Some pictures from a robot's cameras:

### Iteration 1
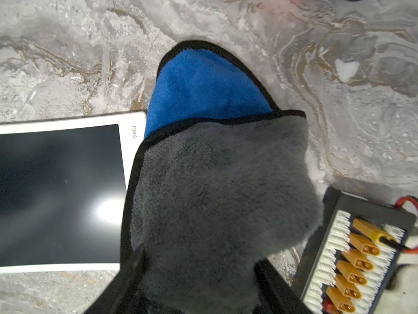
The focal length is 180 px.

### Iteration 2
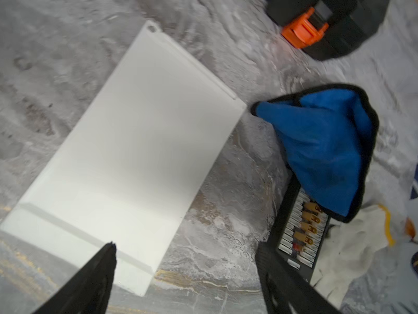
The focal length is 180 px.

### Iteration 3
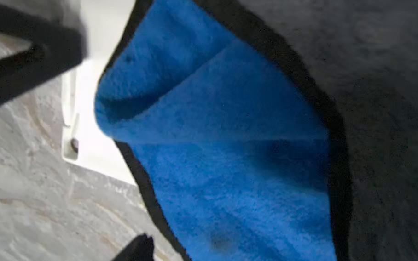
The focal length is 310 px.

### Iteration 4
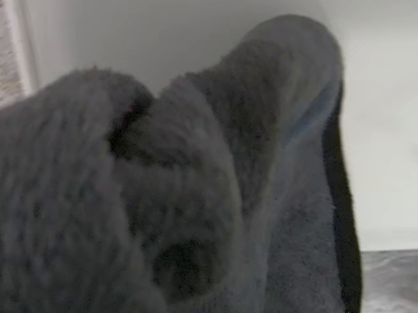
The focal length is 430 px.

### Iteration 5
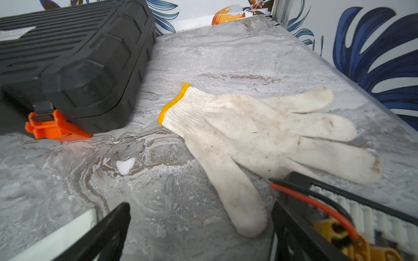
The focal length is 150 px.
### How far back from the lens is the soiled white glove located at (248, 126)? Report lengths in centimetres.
about 16.8 cm

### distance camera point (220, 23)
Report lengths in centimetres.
about 36.8 cm

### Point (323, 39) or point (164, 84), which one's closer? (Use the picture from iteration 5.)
point (164, 84)

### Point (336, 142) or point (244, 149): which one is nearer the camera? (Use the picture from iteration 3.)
point (336, 142)

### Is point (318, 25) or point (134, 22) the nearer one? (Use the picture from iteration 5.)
point (134, 22)

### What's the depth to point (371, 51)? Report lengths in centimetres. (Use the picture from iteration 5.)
about 21.6 cm

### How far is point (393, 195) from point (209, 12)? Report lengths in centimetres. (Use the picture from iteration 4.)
about 9.8 cm

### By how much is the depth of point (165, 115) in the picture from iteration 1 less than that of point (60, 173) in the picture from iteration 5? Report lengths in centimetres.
3.0 cm

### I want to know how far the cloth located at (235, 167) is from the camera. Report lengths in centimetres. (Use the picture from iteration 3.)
about 13.5 cm

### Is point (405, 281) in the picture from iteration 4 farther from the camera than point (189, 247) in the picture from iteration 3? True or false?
true

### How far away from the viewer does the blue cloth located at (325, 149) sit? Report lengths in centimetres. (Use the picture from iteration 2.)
about 24.5 cm

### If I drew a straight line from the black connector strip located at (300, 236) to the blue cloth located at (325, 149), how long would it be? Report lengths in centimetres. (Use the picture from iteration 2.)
about 11.5 cm

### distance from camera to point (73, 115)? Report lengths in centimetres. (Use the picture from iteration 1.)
about 16.3 cm

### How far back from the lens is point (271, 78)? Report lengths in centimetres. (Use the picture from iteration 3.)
about 11.0 cm

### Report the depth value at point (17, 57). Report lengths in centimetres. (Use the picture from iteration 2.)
about 15.1 cm

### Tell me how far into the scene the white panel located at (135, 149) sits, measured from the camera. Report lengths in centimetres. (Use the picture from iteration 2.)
about 19.4 cm

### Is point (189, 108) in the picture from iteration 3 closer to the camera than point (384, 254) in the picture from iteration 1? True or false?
true

